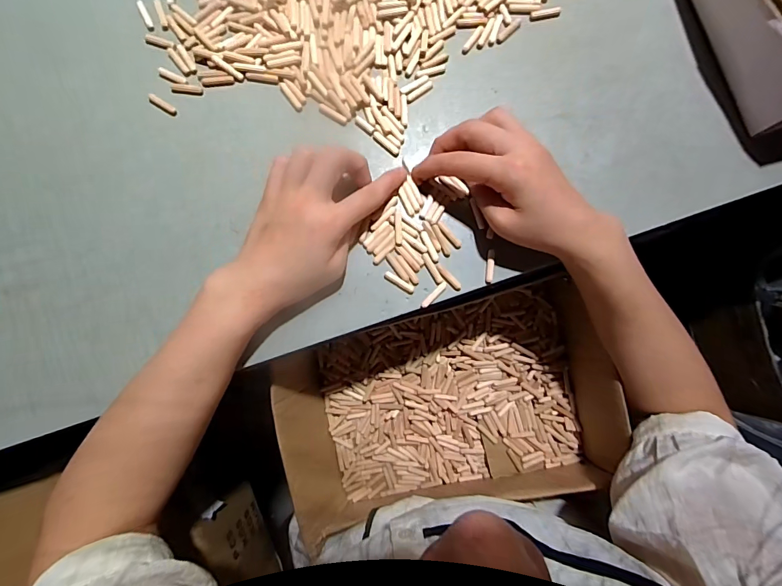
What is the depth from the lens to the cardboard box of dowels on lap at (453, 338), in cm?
46.1
